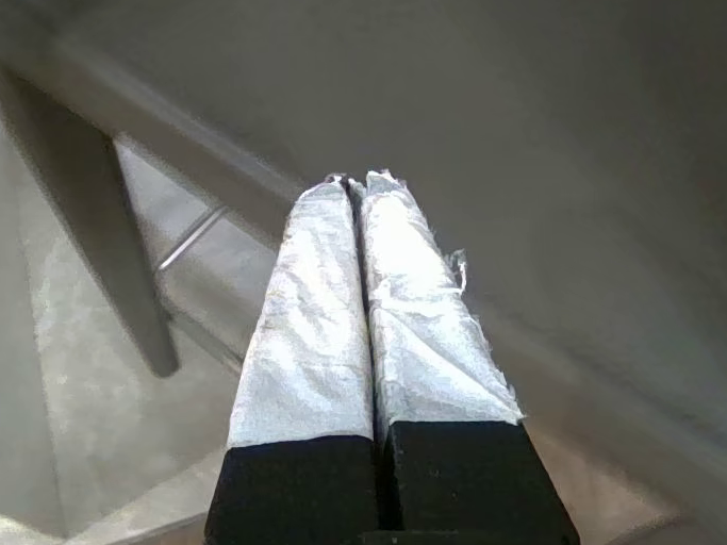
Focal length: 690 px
depth reading for pixel (428, 337)	4.1 in
depth to pixel (114, 486)	28.4 in
depth of pixel (427, 264)	4.6 in
pixel (281, 319) camera distance	4.3 in
real distance pixel (428, 337) to pixel (29, 452)	26.0 in
sensor-to-pixel (150, 539) distance	27.7 in
